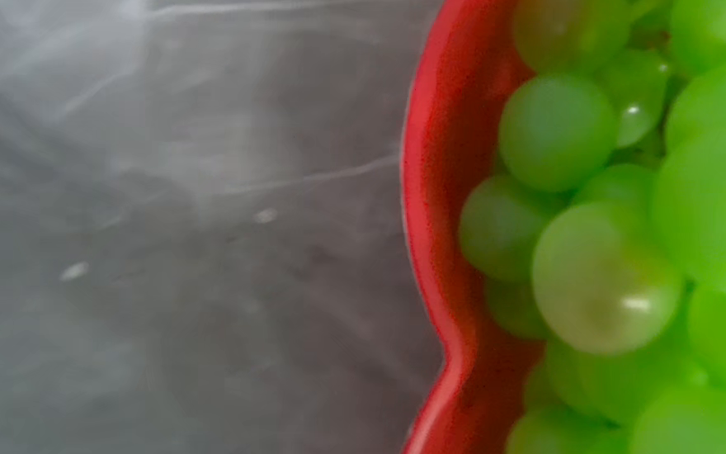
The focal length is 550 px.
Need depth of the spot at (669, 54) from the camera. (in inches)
Approximately 3.3 inches.

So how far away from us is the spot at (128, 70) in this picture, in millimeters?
About 122 millimeters.

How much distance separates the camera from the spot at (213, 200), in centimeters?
Its depth is about 12.6 centimeters.

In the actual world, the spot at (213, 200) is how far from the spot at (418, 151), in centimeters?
approx 5.8 centimeters

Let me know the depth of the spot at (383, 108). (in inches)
Close to 5.3 inches.

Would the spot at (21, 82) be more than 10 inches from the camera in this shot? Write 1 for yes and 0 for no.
0

